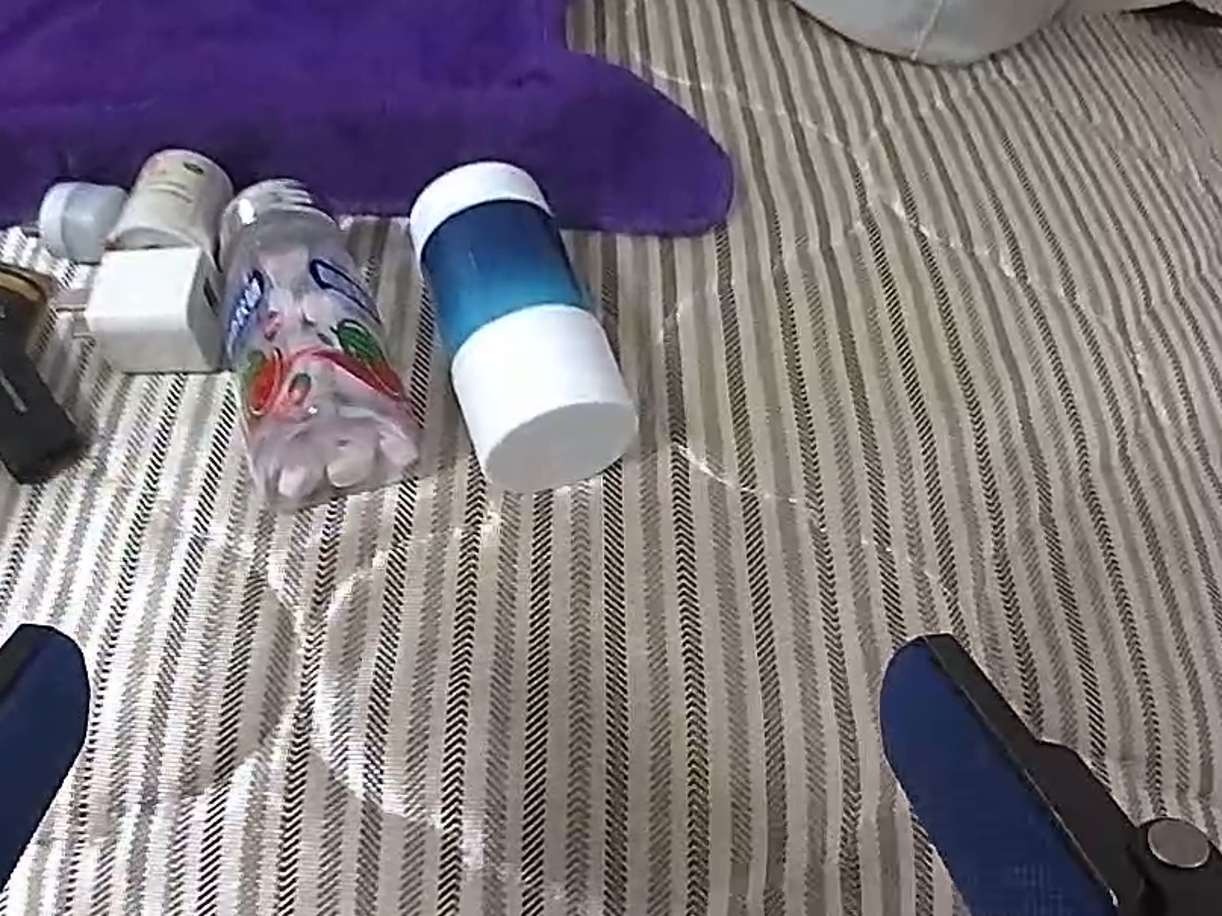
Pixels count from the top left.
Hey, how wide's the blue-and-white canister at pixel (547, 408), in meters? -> Approx. 0.032 meters
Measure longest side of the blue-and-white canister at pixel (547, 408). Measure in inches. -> Approx. 3.2 inches
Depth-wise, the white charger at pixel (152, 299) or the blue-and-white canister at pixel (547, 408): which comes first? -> The blue-and-white canister
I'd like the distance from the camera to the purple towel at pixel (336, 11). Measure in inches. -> Approx. 12.7 inches
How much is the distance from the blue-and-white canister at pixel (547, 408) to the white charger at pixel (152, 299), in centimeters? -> Approx. 10.3 centimeters
